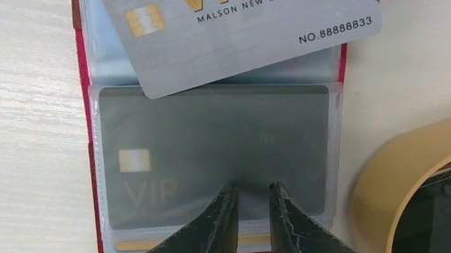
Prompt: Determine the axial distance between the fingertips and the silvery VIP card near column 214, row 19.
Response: 3.3 centimetres

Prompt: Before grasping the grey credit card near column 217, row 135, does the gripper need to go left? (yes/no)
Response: yes

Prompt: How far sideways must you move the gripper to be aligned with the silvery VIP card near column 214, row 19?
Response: left 1.2 centimetres

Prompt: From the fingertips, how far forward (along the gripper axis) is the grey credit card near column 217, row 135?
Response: 1.3 centimetres

